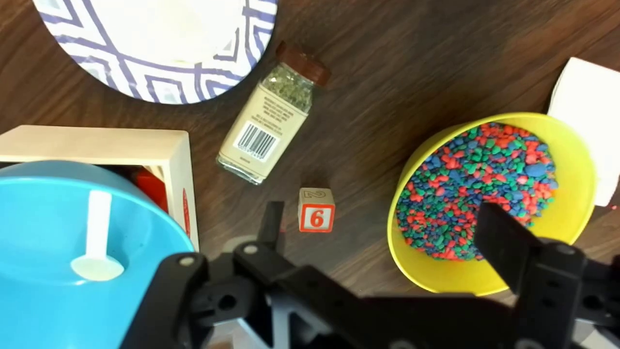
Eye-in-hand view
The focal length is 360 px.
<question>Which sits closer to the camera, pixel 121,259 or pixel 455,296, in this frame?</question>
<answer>pixel 455,296</answer>
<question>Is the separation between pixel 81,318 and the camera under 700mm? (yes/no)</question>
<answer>yes</answer>
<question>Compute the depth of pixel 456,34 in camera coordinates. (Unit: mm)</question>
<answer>roughly 289mm</answer>
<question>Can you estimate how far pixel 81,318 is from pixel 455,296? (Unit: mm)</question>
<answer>roughly 317mm</answer>
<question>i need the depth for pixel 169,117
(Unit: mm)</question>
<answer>roughly 299mm</answer>
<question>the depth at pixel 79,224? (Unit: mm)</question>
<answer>roughly 292mm</answer>
